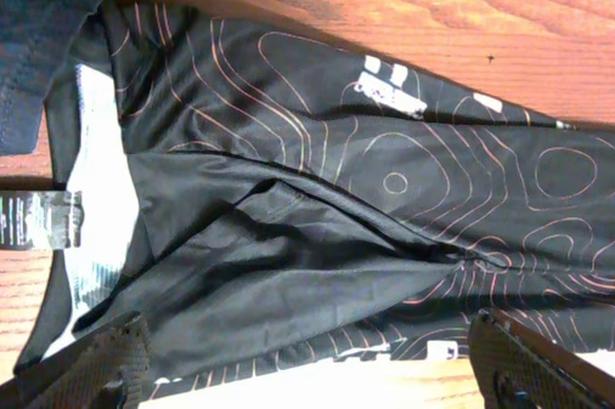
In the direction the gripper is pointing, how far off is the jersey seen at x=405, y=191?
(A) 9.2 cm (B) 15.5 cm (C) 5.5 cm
(B)
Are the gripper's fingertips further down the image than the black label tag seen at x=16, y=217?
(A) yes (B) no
(A)
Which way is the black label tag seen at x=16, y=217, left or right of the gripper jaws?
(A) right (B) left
(B)
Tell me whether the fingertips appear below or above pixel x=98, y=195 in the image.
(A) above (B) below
(B)
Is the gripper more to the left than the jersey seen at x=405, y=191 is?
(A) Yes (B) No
(A)
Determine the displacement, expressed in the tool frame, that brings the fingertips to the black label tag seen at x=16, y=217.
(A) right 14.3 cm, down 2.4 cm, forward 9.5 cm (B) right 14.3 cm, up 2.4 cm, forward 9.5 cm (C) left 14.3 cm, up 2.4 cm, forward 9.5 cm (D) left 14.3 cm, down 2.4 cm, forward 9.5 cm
(D)
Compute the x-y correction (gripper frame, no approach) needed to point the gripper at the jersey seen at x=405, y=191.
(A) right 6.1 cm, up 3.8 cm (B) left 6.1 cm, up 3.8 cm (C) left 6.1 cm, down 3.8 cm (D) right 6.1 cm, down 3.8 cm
(D)
